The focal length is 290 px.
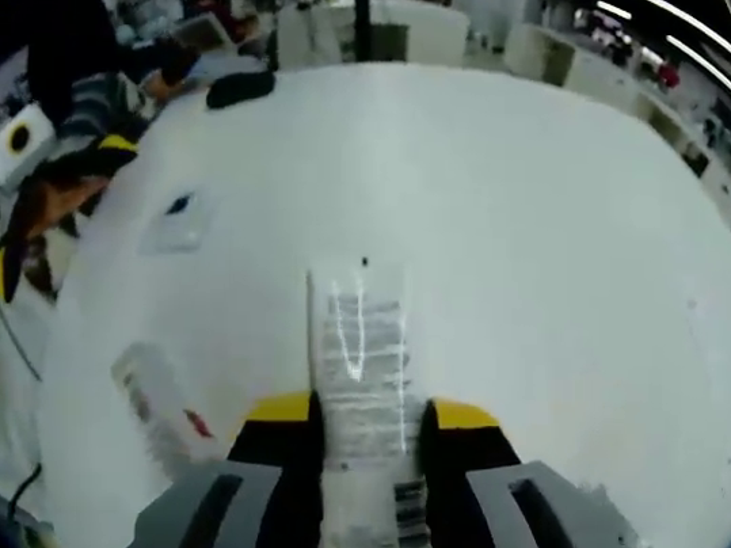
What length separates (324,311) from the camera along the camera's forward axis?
149 mm

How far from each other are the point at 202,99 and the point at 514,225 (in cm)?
44.9

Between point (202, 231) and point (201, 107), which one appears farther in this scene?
point (201, 107)

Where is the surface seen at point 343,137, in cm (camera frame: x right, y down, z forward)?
(-2.0, -12.3, 23.9)

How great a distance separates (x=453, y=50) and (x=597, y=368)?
1.936 meters

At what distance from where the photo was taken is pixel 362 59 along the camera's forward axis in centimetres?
62.1

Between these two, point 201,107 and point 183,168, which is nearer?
point 183,168

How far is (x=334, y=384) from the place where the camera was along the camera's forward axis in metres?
0.129

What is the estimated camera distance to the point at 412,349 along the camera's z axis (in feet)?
0.453

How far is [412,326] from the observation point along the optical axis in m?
0.145

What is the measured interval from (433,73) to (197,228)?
0.385 metres

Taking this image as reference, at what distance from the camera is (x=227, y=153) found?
234 millimetres

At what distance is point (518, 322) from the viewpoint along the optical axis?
5.66 inches

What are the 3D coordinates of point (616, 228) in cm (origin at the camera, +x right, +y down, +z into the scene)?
(22.7, -4.1, 18.5)

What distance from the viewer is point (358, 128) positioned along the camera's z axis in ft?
0.815

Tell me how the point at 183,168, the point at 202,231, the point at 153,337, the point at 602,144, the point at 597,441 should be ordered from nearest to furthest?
the point at 597,441
the point at 153,337
the point at 202,231
the point at 183,168
the point at 602,144

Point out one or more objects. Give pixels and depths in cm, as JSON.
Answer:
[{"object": "white tube", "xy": [360, 356], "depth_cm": 13.6}, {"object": "white table", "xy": [556, 247], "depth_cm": 17.2}]

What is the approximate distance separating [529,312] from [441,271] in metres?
0.059
